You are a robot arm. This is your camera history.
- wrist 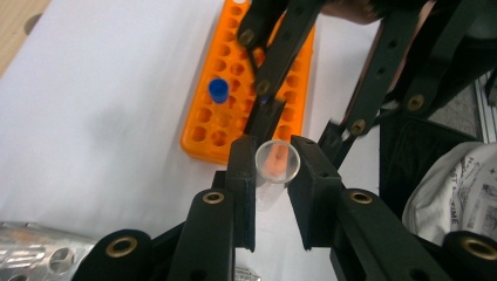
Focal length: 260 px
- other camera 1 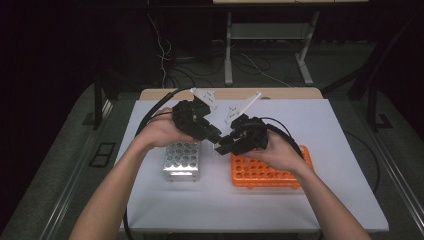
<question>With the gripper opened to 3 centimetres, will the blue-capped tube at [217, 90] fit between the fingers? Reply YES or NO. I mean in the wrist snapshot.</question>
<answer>YES</answer>
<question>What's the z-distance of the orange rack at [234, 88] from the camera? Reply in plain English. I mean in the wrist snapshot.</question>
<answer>Looks like 29.7 centimetres.</answer>
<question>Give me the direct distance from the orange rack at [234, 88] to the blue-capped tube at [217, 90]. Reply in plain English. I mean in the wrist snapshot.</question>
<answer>roughly 10.5 centimetres</answer>
